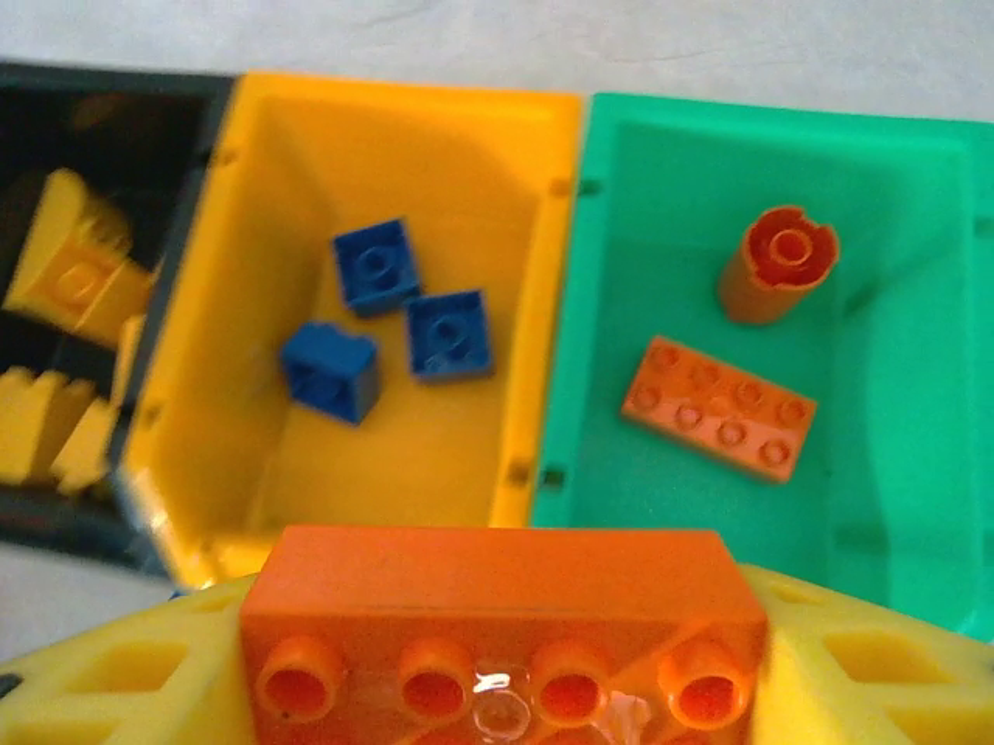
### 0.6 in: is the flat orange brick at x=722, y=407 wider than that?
Yep

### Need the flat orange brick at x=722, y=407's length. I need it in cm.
6.4 cm

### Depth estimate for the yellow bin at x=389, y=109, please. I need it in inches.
8.1 in

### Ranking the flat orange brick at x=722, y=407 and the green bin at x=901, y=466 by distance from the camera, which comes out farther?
The flat orange brick

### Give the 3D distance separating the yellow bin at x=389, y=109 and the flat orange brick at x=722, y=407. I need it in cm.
15.7 cm

